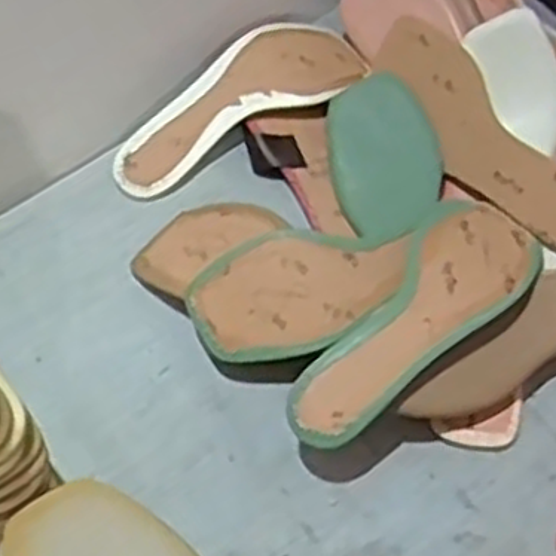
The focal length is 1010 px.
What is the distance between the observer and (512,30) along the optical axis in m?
0.760

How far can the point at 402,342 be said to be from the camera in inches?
25.02

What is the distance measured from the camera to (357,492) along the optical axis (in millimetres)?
658

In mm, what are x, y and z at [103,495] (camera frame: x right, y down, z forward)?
(-97, 122, 565)

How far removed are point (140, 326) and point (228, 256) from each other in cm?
8.9

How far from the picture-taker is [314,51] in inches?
32.07

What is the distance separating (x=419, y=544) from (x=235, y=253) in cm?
22.8

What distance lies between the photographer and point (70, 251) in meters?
0.769

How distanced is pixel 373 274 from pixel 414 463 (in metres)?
0.129

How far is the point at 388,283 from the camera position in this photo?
669 millimetres

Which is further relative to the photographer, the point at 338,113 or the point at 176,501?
the point at 338,113

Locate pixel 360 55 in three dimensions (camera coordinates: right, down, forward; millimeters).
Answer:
(69, -185, 836)

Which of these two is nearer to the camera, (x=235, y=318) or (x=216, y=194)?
(x=235, y=318)

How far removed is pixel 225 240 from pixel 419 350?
0.558ft

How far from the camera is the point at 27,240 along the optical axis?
780 millimetres

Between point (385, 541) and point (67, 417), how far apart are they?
0.763ft

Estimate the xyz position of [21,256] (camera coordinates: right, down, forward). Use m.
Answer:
(-0.193, -0.016, 0.771)

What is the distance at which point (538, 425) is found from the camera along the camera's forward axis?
0.671 metres

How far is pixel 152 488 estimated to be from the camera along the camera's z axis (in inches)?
25.91

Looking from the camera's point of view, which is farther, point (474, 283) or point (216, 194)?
point (216, 194)

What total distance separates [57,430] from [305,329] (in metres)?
0.183
